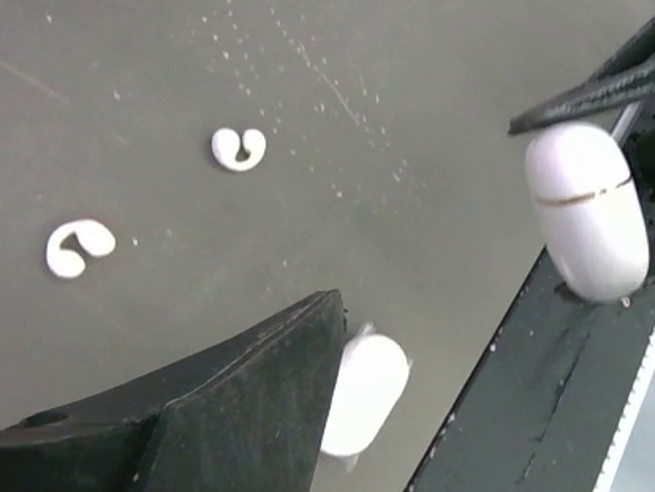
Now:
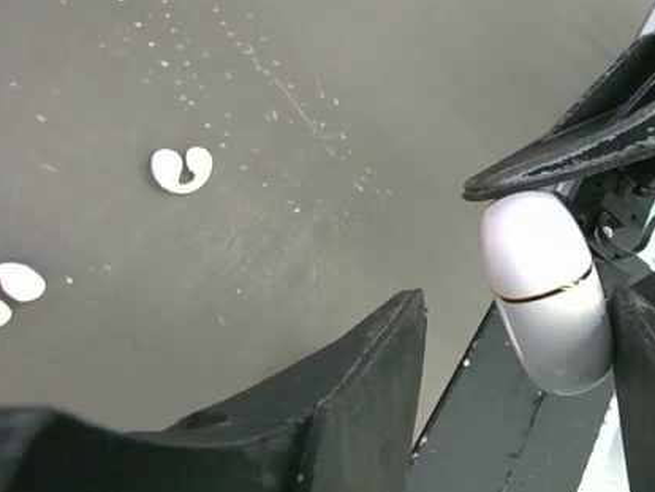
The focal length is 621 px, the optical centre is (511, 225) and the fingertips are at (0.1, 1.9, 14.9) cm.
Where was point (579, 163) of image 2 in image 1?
[617, 95]
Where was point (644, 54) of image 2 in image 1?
out of view
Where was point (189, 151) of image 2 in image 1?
[246, 132]
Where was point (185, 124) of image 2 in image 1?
[243, 109]
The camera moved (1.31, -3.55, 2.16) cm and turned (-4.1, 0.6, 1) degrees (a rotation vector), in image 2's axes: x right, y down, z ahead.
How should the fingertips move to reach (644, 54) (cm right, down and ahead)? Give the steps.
In image 1: out of view, so can't triangulate
Depth by eye ≈ 18.0 cm
Right of the camera = (x - centre x) * depth / focal length = (644 - 511) * 18.0 / 621 = 3.9 cm
Down from the camera = (y - centre y) * depth / focal length = (54 - 225) * 18.0 / 621 = -5.0 cm
From the fingertips = (right, down, depth) - fingertips = (3.9, -5.0, 18.0) - (0.1, 1.9, 14.9) = (3.8, -6.9, 3.1) cm
Between the fingers? no
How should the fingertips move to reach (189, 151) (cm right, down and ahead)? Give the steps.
In image 1: (246, 132)
Lens distortion: small
With the camera's turn undone = (246, 132) rotated by (4.1, -0.6, -1) degrees = (233, 90)
Shift in y = 90 - 151 = -61 px
Pixels from centre = 90 - 225 = -135 px
Depth = (focal length * move down - pixels from centre * move ahead) / shift = (621 * (-3.55) - (-135) * 2.16) / (-61) = (-2204.55 - (-291.6)) / (-61) = -1912.95 / (-61) = 31.4 cm
Right of the camera ≈ -16.5 cm
Down from the camera ≈ -3.8 cm
From the fingertips = (right, down, depth) - fingertips = (-16.5, -3.8, 31.4) - (0.1, 1.9, 14.9) = (-16.6, -5.7, 16.5) cm
Between the fingers? no
